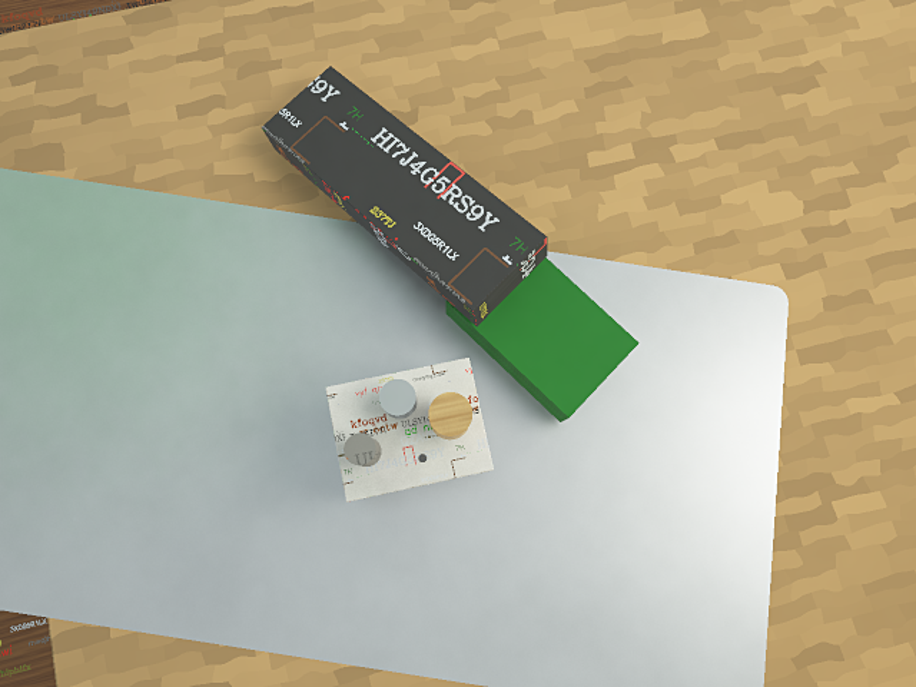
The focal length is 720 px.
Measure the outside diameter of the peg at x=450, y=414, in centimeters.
2.4 cm
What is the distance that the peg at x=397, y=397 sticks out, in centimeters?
2.1 cm
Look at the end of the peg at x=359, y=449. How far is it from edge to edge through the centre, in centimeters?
1.7 cm
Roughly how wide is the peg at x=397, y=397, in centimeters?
2.0 cm
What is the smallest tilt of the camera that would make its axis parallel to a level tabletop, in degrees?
79 degrees
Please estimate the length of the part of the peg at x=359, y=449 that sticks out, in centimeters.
3.6 cm
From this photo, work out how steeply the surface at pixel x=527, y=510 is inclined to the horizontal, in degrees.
0 degrees
